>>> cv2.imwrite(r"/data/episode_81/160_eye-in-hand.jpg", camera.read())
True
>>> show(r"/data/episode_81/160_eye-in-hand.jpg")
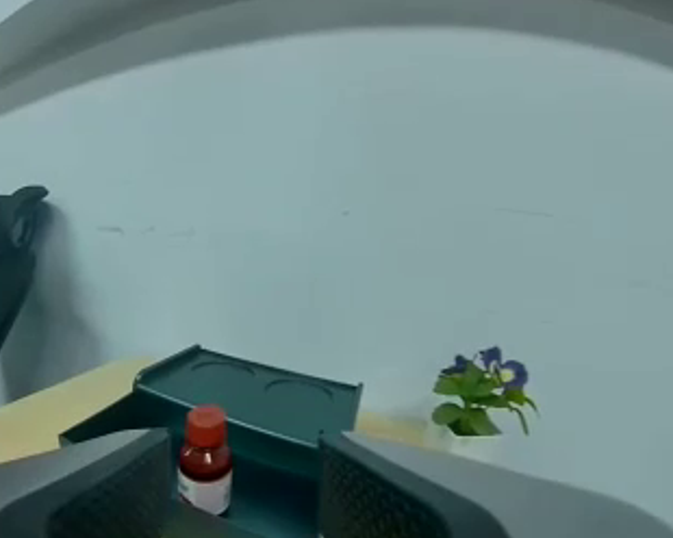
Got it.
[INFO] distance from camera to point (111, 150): 541 millimetres
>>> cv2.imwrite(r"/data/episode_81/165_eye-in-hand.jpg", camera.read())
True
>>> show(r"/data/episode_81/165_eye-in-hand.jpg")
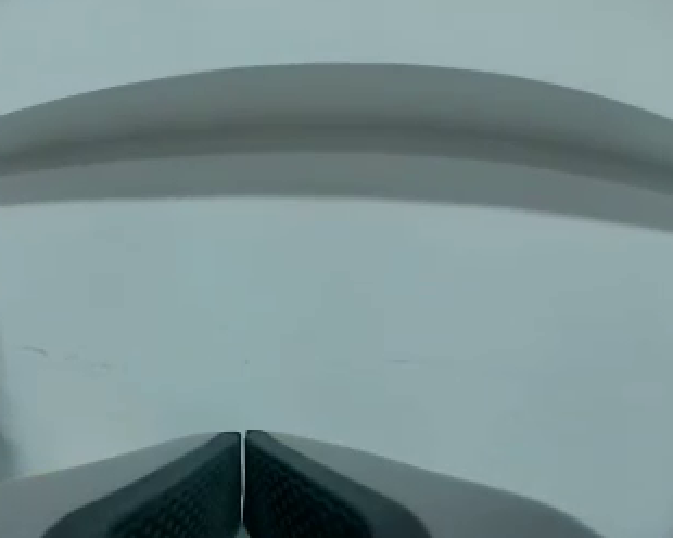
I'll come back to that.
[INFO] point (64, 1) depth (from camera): 558 millimetres
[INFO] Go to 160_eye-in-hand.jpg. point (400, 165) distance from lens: 477 millimetres
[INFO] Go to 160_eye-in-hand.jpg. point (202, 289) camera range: 529 millimetres
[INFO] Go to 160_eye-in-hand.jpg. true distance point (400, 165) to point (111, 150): 556 millimetres
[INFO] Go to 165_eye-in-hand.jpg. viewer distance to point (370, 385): 519 millimetres
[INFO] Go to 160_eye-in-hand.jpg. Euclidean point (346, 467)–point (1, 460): 371 millimetres
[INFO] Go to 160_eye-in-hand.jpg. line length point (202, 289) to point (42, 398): 309 millimetres
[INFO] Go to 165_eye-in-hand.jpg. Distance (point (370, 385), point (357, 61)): 512 millimetres
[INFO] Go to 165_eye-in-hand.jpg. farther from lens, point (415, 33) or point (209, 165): point (209, 165)
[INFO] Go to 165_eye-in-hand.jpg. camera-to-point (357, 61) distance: 483 millimetres
